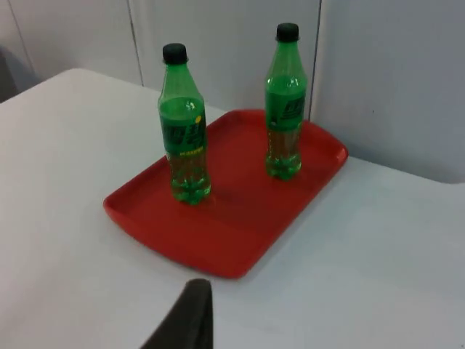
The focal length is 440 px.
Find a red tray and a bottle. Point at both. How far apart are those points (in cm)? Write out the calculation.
Red tray: pixel (219, 236), depth ≈ 62.1 cm
Bottle: pixel (182, 107), depth ≈ 57.0 cm
Difference across the image ≈ 17.9 cm
Depth difference = 62.1 − 57.0 = 5.1 cm
Straight-line distance = √(difference across the image² + depth difference²) = √(17.9² + 5.1²) = 18.6 cm
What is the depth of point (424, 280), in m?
0.557
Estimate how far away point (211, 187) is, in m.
0.706
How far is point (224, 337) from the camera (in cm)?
50.5
